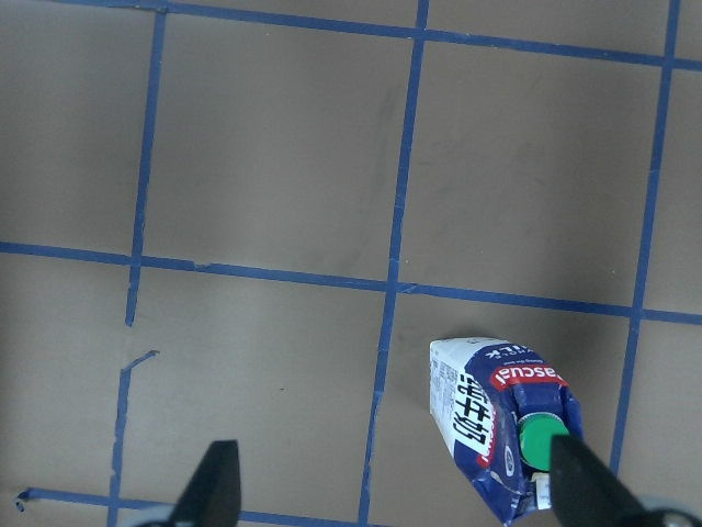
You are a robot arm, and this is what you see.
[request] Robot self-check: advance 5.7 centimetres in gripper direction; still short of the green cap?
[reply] yes
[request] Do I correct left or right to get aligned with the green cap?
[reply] right
